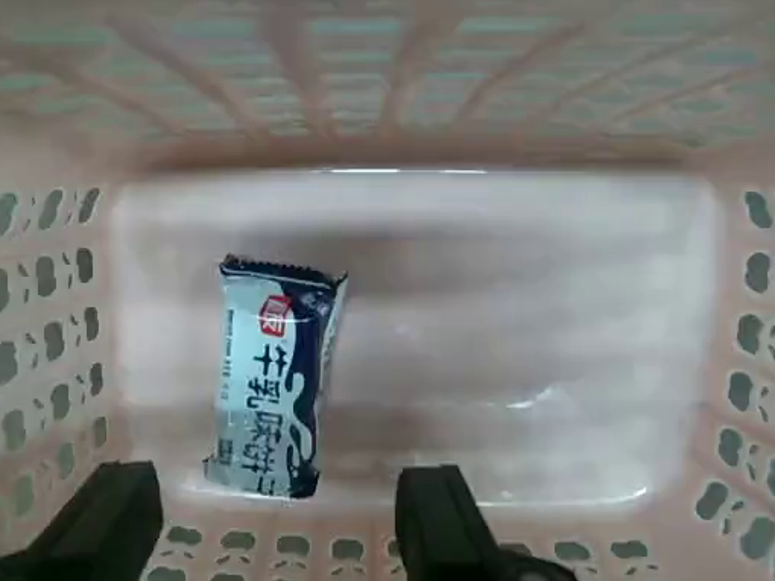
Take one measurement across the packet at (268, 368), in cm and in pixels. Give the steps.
Real size ≈ 8.9 cm
Edges: (252, 492), (283, 264)
Size in pixels = √((283 − 252)² + (492 − 264)²) = 230 px
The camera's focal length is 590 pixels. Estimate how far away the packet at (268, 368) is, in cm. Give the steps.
Distance = focal length × real size / size in pixels = 590 × 8.9 / 230 = 22.8 cm
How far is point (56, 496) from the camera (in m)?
0.203
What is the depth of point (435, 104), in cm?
15.4
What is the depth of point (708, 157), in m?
0.205
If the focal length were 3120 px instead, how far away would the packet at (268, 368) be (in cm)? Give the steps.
Distance = focal length × real size / size in pixels = 3120 × 8.9 / 230 = 120.7 cm
